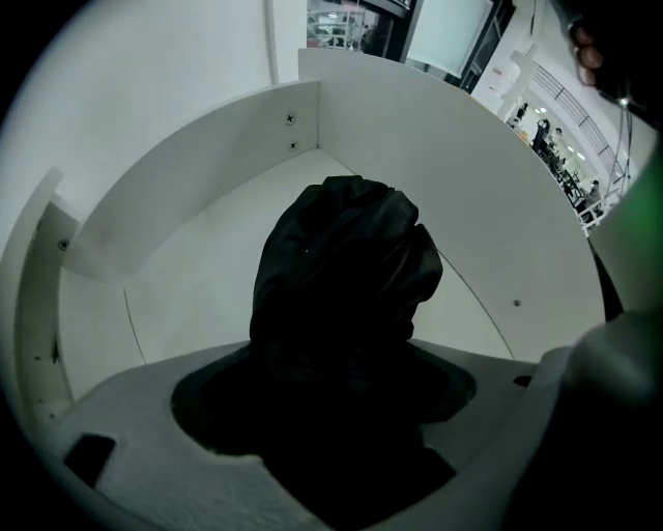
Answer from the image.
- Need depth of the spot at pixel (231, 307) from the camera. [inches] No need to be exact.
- Close to 11 in.
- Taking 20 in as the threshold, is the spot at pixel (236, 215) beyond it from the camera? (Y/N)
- N
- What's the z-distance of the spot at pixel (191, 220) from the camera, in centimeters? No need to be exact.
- 39 cm or so.
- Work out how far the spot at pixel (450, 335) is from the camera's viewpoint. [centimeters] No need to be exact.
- 27 cm or so.
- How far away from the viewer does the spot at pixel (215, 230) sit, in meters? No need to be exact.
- Roughly 0.37 m.
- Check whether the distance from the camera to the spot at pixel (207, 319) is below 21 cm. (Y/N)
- N
